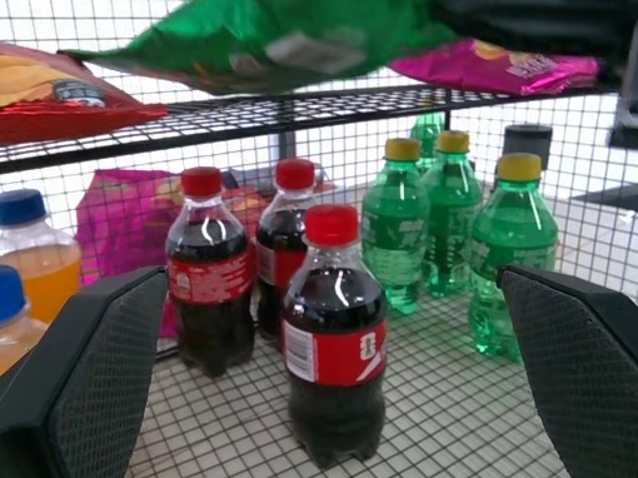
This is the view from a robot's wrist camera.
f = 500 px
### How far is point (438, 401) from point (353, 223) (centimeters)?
Just about 16.3cm.

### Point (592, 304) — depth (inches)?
Depth: 3.1in.

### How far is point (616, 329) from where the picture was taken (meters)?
It's about 0.074m away.

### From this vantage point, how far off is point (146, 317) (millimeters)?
90mm, roughly.

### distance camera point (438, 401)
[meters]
Somewhere near 0.360m.

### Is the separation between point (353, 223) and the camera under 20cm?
no

